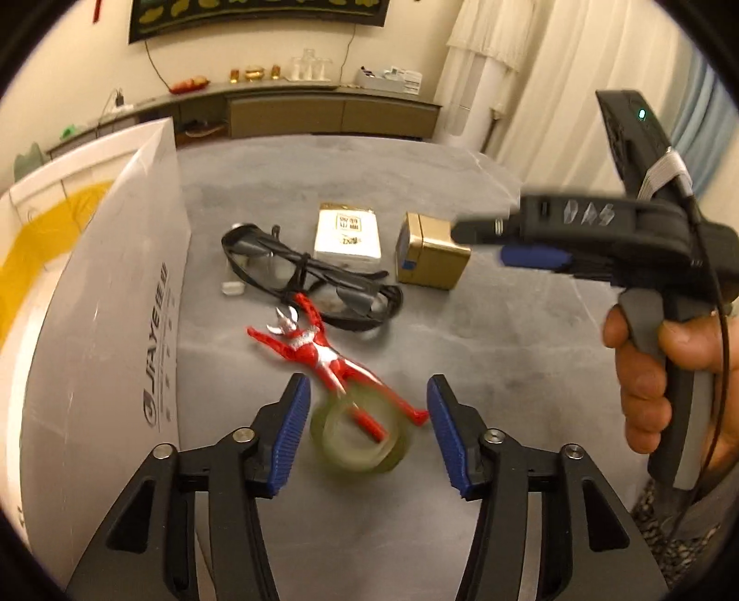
Prompt: How far away does the spot at pixel x=408, y=298 sit from the point where this was shot?
A: 9.0 inches B: 17.2 inches C: 32.6 inches
Response: A

Prompt: What is the distance between the spot at pixel x=544, y=475 and the spot at pixel x=306, y=534, measured point to point?
A: 4.8 inches B: 3.3 inches
Response: A

Prompt: How far off is the spot at pixel x=311, y=259 from whoever took this picture?
A: 3.8 inches B: 8.0 inches C: 16.9 inches
Response: B

Prompt: Does the camera see the spot at pixel x=402, y=399 at a greater distance than the spot at pixel x=306, y=534?
A: No B: Yes
Response: B

Prompt: The spot at pixel x=171, y=284: less than 10 inches from camera?
A: No B: Yes
Response: B

Prompt: Now find how far the spot at pixel x=402, y=399 is from the spot at pixel x=311, y=259.
A: 2.2 inches B: 9.6 inches C: 1.0 inches D: 4.6 inches
Response: D

Prompt: So how far away from us is the spot at pixel x=408, y=259 in this picture?
A: 5.8 inches B: 8.7 inches C: 2.6 inches D: 3.9 inches
Response: B

Prompt: dist the spot at pixel x=408, y=259 to the spot at pixel x=171, y=284?
A: 7.1 inches B: 3.7 inches C: 1.9 inches D: 13.5 inches
Response: A

